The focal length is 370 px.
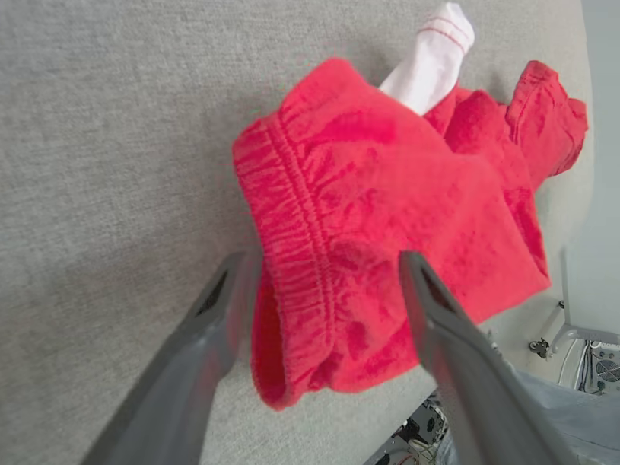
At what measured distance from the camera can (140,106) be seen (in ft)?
0.415

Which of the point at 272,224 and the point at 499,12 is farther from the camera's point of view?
the point at 499,12

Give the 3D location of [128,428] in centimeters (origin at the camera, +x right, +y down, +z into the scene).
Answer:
(-2.9, 3.2, 6.0)

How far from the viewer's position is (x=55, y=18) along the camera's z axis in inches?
4.39

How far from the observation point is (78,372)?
12.0 cm

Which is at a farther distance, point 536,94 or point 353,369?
point 536,94

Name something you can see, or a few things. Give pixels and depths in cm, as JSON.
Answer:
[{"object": "elastic waistband", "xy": [295, 248], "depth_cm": 11.1}]

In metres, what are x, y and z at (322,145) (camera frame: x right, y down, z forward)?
(0.004, -0.025, 0.108)

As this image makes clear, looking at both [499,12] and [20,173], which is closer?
[20,173]

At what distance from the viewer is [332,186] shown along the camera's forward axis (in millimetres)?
110

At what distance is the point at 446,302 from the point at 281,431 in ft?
0.420

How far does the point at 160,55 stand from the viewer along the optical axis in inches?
5.12

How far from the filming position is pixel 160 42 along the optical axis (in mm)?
130

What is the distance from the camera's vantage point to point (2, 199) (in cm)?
10.6

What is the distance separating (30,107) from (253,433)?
5.78 inches

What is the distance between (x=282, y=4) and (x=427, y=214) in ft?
0.363

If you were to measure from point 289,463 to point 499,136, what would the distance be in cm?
19.9

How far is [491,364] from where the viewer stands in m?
0.066
